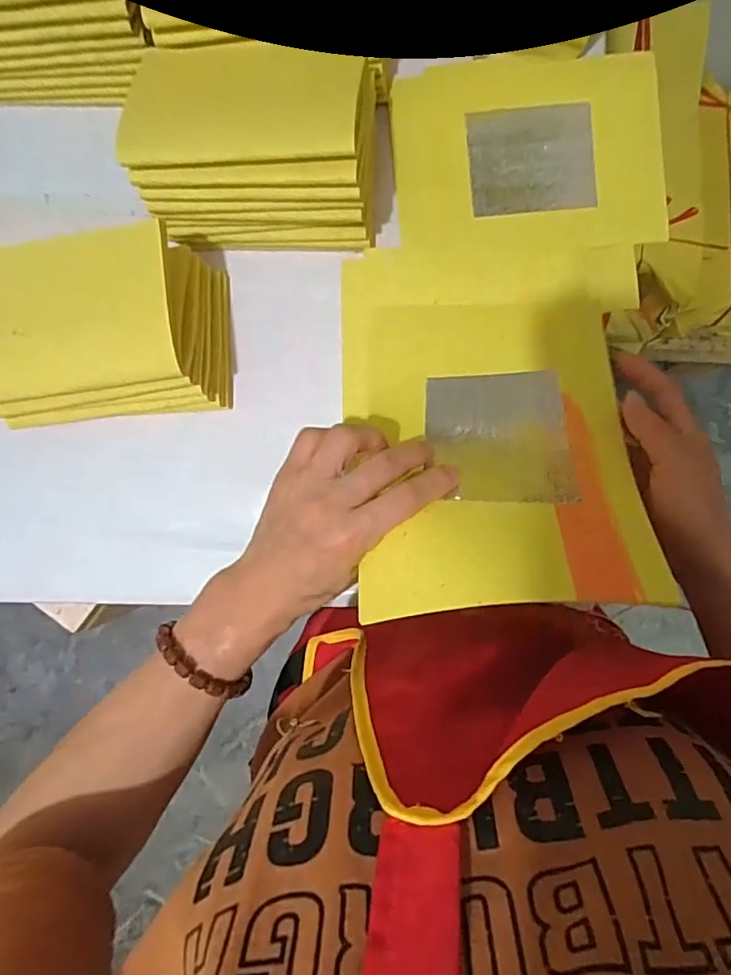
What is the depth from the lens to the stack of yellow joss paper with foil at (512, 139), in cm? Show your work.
Opposite edges: (393, 151), (663, 151)
Actual span across the view: about 22.6 cm
Span in the image = 663 - 393 = 270 px
Focal length: about 550 px
Distance from the camera = focal length * actual span / span in the image = 550 * 22.6 / 270 = 46.0 cm
